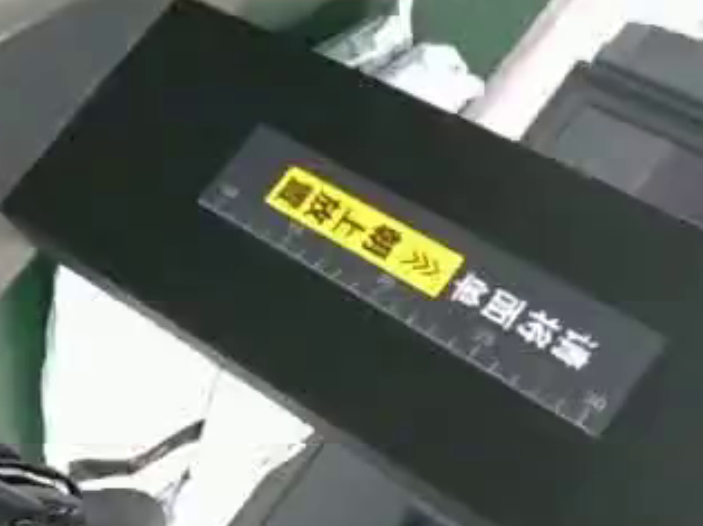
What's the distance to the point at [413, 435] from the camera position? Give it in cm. 37.1
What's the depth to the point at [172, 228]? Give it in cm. 43.8
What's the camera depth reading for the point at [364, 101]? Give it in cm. 44.8
